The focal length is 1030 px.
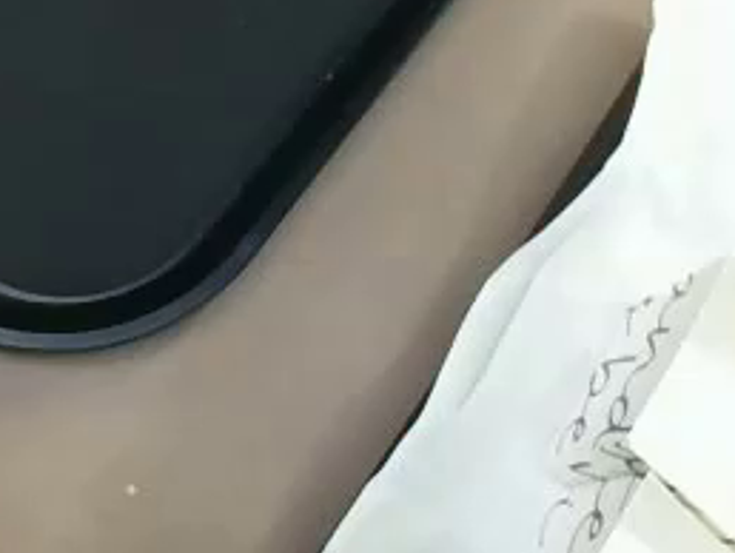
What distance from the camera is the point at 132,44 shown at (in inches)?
10.62

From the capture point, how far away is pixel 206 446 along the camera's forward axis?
0.248 meters

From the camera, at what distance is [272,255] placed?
10.31 inches

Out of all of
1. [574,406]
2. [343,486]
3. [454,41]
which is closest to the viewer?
[574,406]

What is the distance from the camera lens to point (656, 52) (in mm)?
253

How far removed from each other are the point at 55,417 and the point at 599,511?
0.131m

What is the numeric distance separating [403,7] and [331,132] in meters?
0.045

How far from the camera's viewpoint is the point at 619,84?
0.956ft

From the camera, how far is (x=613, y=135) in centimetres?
28.1

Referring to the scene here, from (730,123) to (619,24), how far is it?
6.1 cm

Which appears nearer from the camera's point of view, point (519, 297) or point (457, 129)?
point (519, 297)

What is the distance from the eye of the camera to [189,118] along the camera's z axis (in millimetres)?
267

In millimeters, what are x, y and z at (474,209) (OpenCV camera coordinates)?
(29, -18, 274)

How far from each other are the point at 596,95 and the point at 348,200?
0.080m

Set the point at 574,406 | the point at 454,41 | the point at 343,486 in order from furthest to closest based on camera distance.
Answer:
the point at 454,41
the point at 343,486
the point at 574,406

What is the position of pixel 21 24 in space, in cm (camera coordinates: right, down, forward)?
(-9.4, -7.0, 26.6)

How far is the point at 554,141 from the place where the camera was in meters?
0.283

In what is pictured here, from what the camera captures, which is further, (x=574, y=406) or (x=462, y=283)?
(x=462, y=283)

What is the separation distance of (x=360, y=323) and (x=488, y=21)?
0.097 metres

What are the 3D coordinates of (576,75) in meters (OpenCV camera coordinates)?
(0.060, -0.058, 0.290)

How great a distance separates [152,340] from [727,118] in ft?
0.511

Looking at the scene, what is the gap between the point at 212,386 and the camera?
0.824 ft
